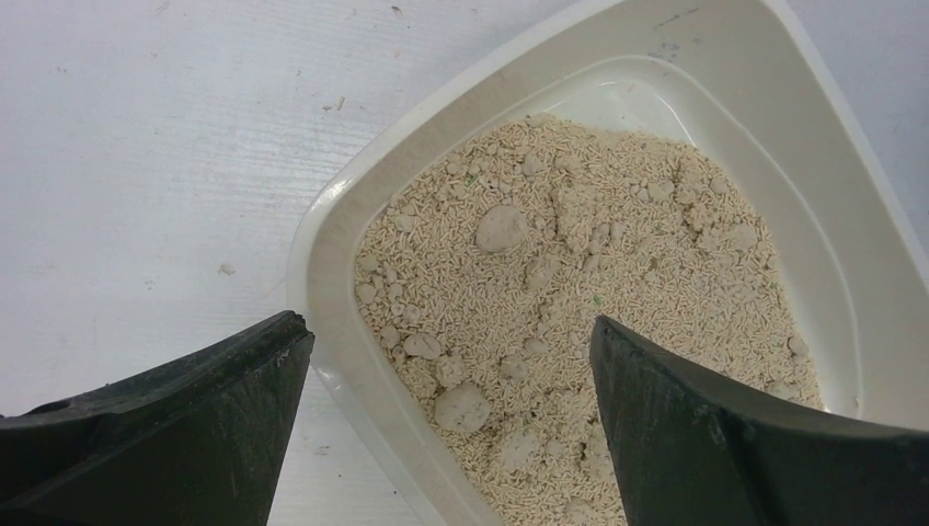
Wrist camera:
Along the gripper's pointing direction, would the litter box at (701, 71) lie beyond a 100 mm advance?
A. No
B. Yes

B. Yes

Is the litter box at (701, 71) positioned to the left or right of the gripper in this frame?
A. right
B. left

A. right

